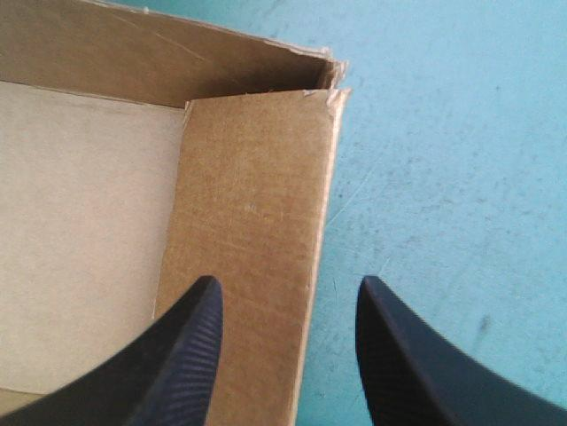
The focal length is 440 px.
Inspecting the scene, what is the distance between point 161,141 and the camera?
0.26 metres

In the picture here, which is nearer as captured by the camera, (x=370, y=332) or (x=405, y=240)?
(x=370, y=332)

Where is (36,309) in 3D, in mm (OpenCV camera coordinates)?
(-140, 67, 253)

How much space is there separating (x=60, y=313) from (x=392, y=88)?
23.5 cm

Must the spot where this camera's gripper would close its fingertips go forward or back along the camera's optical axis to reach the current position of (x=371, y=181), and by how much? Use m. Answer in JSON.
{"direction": "forward", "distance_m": 0.143}

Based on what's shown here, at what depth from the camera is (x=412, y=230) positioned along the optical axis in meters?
0.27

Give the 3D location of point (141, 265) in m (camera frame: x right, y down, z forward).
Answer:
(-0.082, 0.043, 0.256)

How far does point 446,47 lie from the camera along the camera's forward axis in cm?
26.6

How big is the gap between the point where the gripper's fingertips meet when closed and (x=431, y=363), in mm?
51

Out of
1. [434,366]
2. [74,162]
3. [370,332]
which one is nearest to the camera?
[434,366]

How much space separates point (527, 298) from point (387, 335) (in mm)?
225

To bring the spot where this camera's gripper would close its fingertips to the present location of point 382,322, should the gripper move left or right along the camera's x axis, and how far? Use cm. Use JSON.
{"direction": "right", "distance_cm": 2.0}

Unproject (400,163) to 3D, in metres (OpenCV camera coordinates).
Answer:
(0.072, -0.017, 0.266)

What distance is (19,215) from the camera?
0.25 meters

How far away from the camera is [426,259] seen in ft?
0.88

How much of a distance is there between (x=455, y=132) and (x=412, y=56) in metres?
0.05

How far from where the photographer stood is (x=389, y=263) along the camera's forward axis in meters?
0.27

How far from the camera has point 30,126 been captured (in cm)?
25.2

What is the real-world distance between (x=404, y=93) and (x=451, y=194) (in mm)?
68

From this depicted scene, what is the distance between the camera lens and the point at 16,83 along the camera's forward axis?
0.818 ft

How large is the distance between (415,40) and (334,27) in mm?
49

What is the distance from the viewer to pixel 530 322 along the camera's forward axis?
10.73 inches

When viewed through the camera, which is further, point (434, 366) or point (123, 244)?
point (123, 244)

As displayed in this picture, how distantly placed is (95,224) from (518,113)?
0.858ft

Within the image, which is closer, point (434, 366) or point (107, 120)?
point (434, 366)

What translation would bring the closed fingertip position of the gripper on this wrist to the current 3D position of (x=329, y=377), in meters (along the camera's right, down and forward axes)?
(0.027, 0.079, 0.143)

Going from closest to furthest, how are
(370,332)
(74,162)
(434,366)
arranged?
1. (434,366)
2. (370,332)
3. (74,162)
